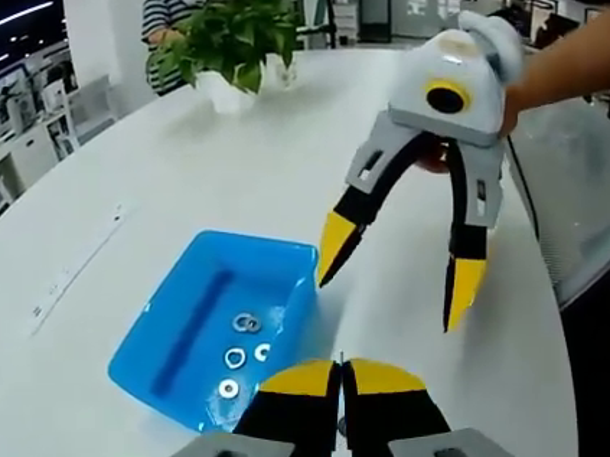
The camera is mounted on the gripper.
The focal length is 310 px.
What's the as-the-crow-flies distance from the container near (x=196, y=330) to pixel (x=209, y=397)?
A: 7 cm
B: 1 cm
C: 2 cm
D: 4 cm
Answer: A
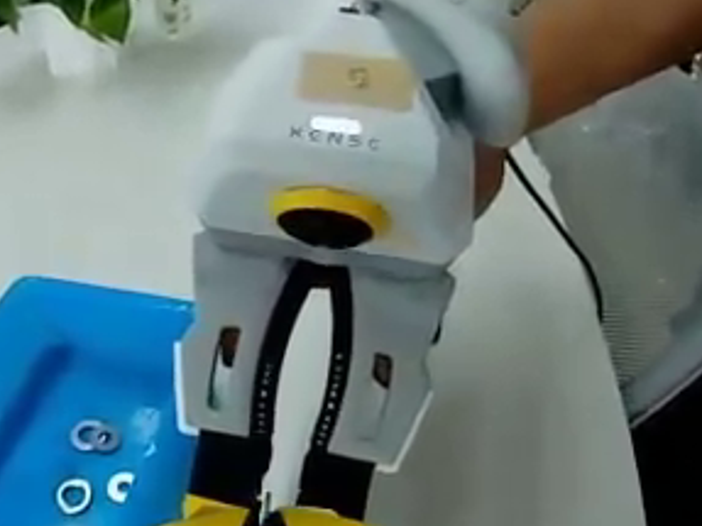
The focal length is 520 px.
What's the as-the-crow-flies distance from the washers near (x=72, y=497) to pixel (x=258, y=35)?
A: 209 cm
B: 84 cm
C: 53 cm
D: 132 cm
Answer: B
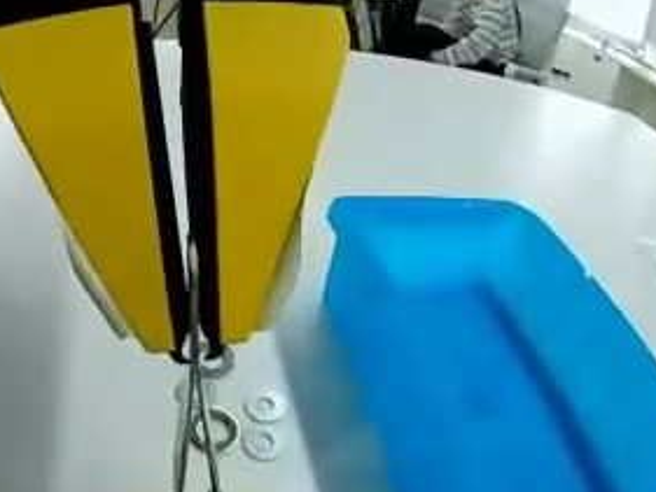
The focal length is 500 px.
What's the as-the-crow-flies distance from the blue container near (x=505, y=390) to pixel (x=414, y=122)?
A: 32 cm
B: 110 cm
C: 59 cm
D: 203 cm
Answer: A
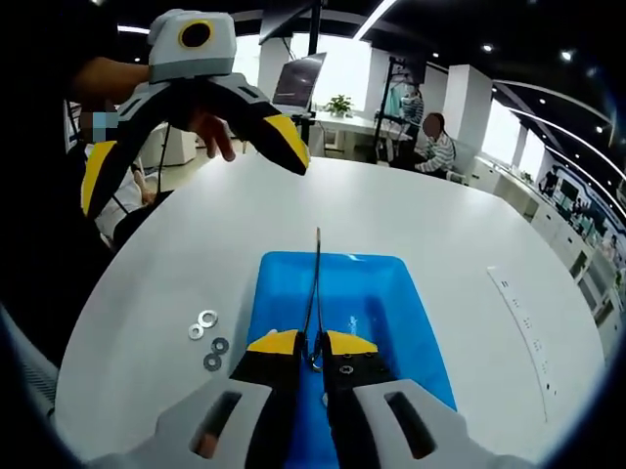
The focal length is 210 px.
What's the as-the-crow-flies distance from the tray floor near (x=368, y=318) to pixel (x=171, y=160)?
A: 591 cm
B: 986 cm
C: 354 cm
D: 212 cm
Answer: C
